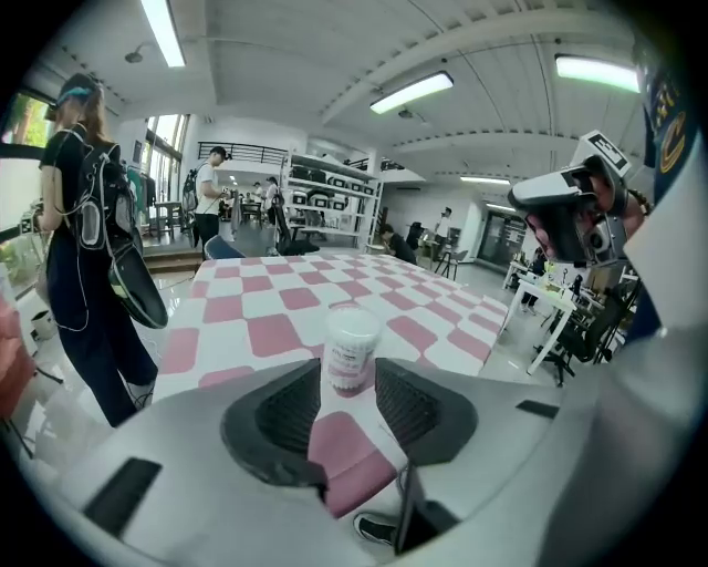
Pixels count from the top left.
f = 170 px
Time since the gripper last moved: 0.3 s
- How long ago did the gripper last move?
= 0.3 s ago
- Depth order question: does the point at 491,196 come after the container near 352,350 going away from the camera?
= yes
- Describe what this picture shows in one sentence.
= A gripper is around a small plastic cup at a table with a pink and white checked cover, in a large bright workspace with several people and shelves in the background.
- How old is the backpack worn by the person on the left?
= Can't tell from the photo.
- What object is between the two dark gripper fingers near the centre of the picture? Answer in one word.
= Cup
